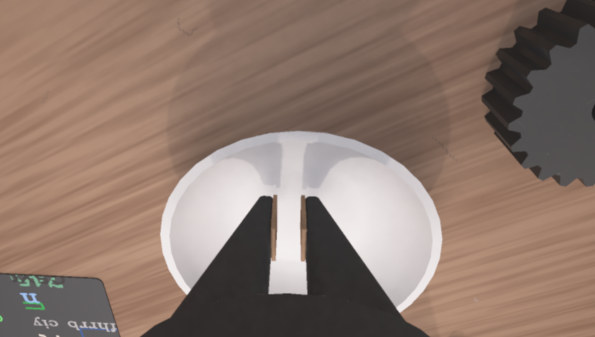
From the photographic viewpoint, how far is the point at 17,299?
192mm

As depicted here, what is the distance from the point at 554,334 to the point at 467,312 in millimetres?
46

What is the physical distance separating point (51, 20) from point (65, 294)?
0.13 meters

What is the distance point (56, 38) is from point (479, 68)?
134 millimetres

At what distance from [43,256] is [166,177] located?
77 millimetres

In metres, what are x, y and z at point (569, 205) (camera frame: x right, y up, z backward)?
(0.102, -0.014, -0.155)

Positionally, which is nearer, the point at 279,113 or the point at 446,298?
the point at 279,113

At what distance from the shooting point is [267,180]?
148mm

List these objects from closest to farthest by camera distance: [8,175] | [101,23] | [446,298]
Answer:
[101,23] < [8,175] < [446,298]

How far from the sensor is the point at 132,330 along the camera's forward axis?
0.20 metres

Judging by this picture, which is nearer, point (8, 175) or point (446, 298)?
point (8, 175)

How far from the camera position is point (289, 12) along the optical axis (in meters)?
0.12

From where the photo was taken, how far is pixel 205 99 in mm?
136

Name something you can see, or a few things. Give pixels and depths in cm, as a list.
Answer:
- card (37, 311): 19.6 cm
- gear (558, 92): 11.0 cm
- bowl (291, 171): 14.5 cm

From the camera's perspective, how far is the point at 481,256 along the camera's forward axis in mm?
170

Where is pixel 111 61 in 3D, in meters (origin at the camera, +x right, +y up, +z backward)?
(-0.061, 0.035, -0.129)

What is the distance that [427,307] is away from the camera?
0.19 metres

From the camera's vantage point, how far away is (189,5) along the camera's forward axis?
0.12 m
